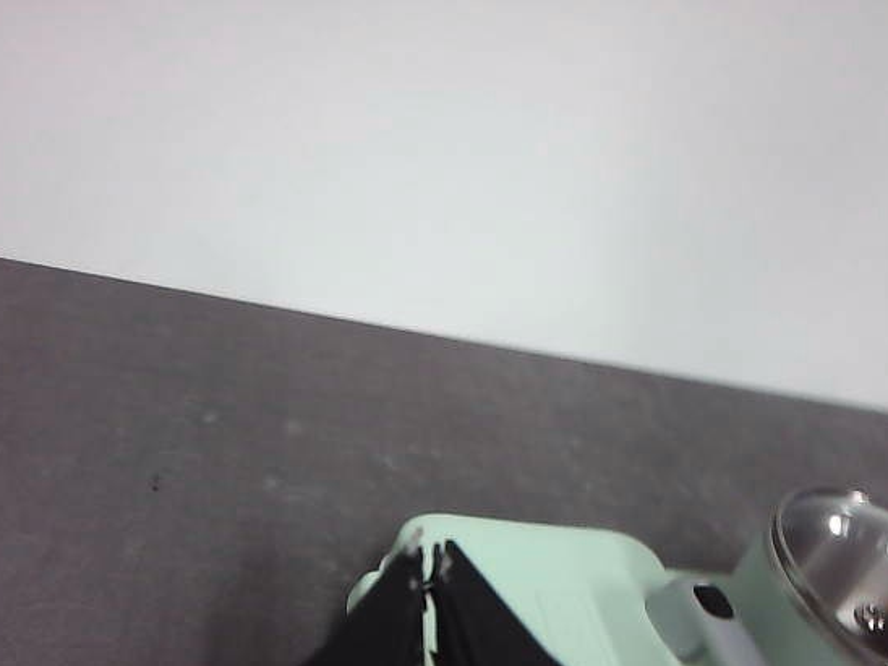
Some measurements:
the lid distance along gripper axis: 10.1 inches
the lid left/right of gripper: right
